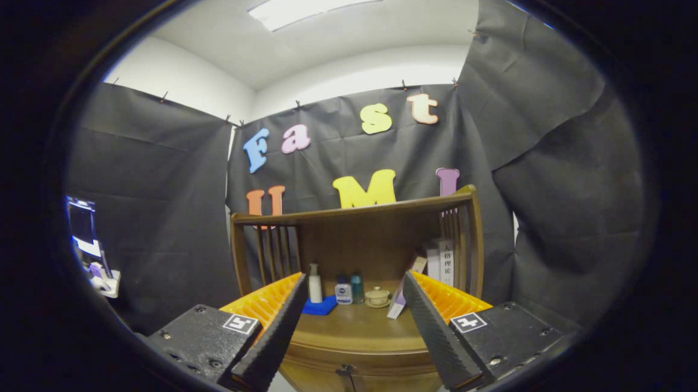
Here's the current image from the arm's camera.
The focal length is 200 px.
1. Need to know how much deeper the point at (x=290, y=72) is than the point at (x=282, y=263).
About 157.7 cm.
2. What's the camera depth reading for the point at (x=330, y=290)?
That's 68.1 cm.
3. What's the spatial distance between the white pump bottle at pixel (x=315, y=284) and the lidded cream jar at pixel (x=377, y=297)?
Roughly 23.6 cm.
